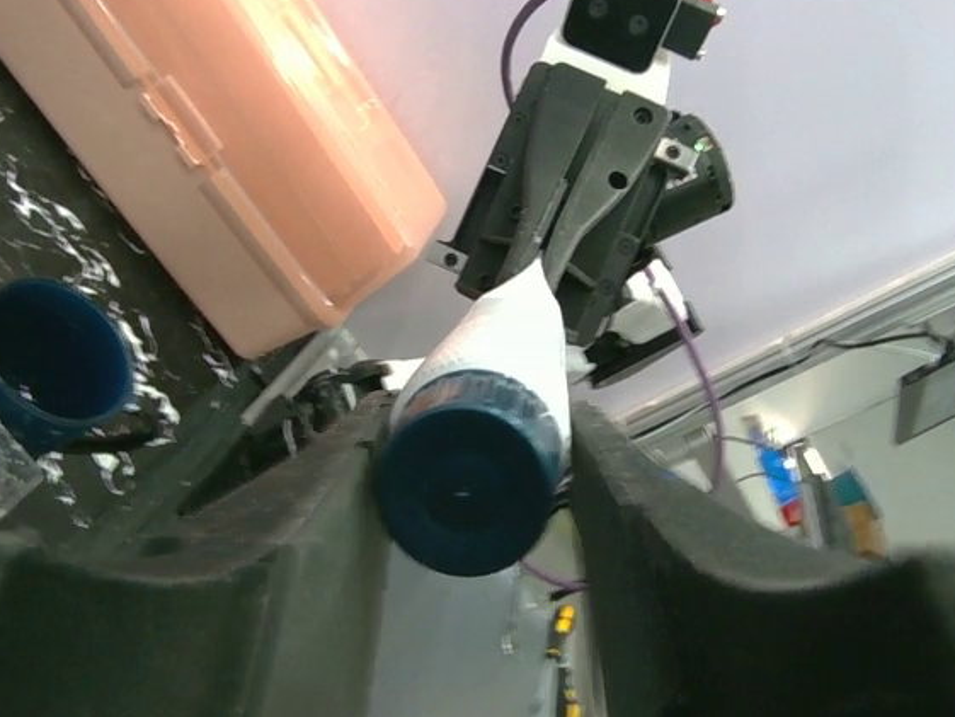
The separation between the fingertips and the dark blue cup located at (34, 349) measures 15.2 in.
